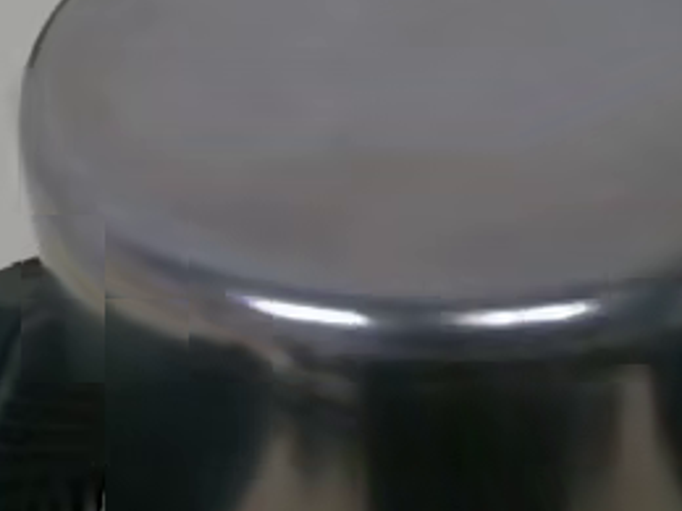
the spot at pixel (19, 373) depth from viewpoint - 7.0cm
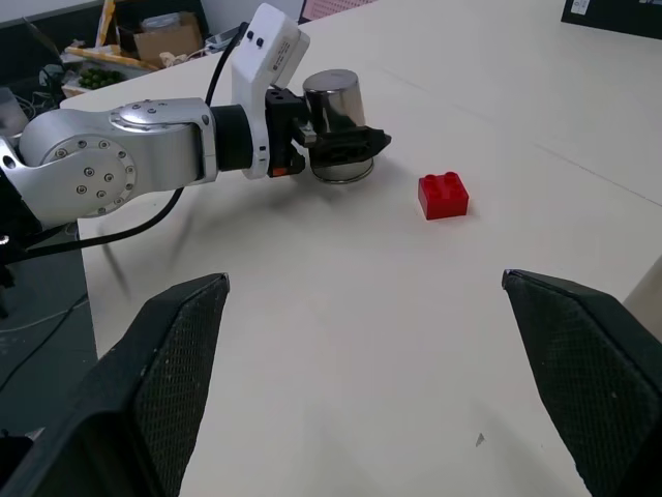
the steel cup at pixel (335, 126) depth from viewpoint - 32.0cm
